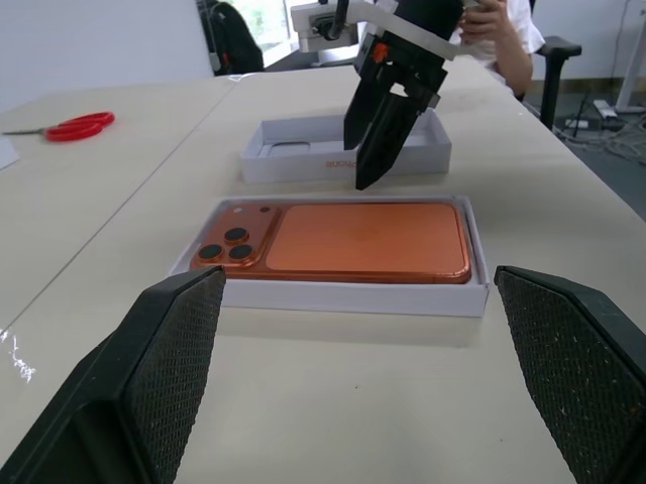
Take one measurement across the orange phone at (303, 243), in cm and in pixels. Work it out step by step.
Physical size ≈ 15.9 cm
Opposite edges: (202, 243), (467, 243)
Apparent size = 467 − 202 = 265 px
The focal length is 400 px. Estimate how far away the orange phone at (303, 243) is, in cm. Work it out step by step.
Depth = focal length × physical size ÷ apparent size = 400 × 15.9 ÷ 265 = 24.0 cm
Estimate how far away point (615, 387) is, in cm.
6.1
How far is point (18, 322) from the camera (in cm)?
23.9
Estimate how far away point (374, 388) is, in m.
0.18
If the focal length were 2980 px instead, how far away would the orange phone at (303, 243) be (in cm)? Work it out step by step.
Depth = focal length × physical size ÷ apparent size = 2980 × 15.9 ÷ 265 = 178.8 cm
